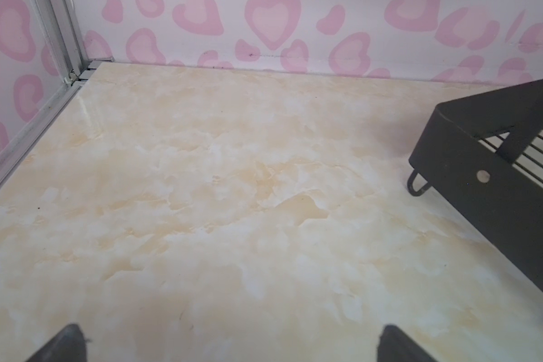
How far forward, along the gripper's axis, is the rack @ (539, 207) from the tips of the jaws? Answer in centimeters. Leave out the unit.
8.9
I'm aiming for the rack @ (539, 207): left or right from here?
right
